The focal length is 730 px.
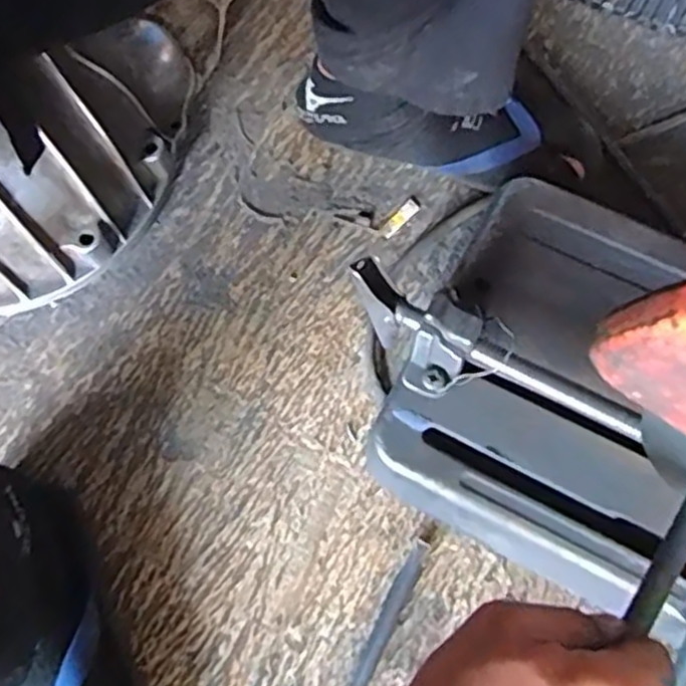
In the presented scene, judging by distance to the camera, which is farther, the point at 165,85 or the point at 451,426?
the point at 165,85

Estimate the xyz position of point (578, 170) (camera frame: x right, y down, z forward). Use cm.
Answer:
(19.4, -14.3, 60.2)

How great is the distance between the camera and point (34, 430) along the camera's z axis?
1.910 ft

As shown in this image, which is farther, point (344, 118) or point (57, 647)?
point (344, 118)

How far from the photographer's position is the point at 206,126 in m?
0.66

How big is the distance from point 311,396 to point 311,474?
6.2 cm

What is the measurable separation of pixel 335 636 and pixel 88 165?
399 mm

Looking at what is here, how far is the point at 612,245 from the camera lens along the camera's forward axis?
21.62 inches

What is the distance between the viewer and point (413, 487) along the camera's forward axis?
504 mm

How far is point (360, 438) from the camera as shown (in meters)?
0.57

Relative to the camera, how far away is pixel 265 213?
639mm

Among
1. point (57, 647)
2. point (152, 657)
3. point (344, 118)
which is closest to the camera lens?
point (57, 647)

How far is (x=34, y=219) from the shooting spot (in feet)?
1.81

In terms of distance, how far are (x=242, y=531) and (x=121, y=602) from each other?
0.10 metres

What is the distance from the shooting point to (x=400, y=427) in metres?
0.50

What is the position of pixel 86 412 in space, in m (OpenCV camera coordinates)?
(-0.207, 0.056, 0.586)

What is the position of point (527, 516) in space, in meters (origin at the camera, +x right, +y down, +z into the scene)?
(0.122, 0.115, 0.484)

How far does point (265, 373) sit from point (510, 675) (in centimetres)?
36.9

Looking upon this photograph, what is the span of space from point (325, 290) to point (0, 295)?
0.27 meters

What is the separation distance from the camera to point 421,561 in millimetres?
535

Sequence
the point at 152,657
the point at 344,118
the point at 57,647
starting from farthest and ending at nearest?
the point at 344,118
the point at 152,657
the point at 57,647

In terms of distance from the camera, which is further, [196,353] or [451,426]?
[196,353]

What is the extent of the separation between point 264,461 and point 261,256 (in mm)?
177
